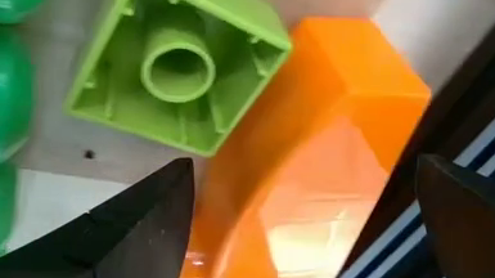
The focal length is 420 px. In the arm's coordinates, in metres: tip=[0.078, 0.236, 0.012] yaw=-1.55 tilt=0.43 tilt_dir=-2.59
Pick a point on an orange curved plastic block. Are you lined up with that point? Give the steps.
Orange curved plastic block: pixel (301, 164)
Going straight down, the gripper lands at: (315, 181)
Offset right in the image ~ -0.007 m
Offset up in the image ~ 0.016 m
Image right, in the arm's axes = (cos(yaw), sin(yaw)) = (cos(-1.55), sin(-1.55)) = (0.021, -1.000)
Image up, in the arm's axes = (-sin(yaw), cos(yaw)) = (1.000, 0.021)
Move = offset right * image right + offset up * image up = -0.007 * (0.021, -1.000) + 0.016 * (1.000, 0.021) = (0.016, 0.007) m
New position = tip + move = (0.078, 0.236) + (0.016, 0.007) = (0.094, 0.243) m
Distance to move = sqrt(0.016**2 + 0.007**2) = 0.017 m
Lined up (within 0.02 m)? 0.017 < 0.02, so yes
